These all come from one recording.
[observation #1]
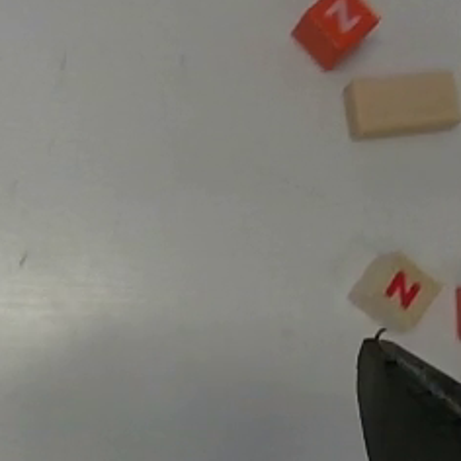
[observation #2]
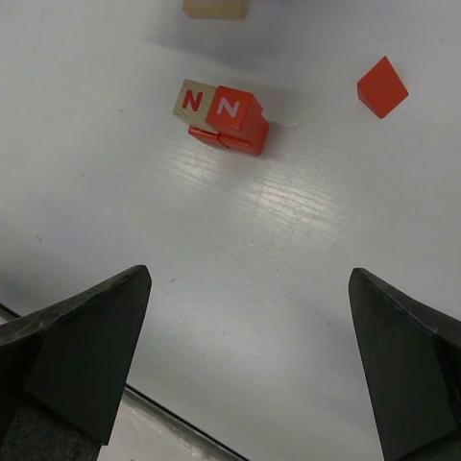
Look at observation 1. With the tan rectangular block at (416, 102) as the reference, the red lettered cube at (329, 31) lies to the left in the picture.
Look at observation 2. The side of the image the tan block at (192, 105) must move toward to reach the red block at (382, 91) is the right.
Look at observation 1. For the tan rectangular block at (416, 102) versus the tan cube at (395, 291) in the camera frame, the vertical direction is up.
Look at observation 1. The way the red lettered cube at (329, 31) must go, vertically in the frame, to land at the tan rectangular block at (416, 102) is down.
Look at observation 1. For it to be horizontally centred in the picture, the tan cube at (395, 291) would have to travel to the left.
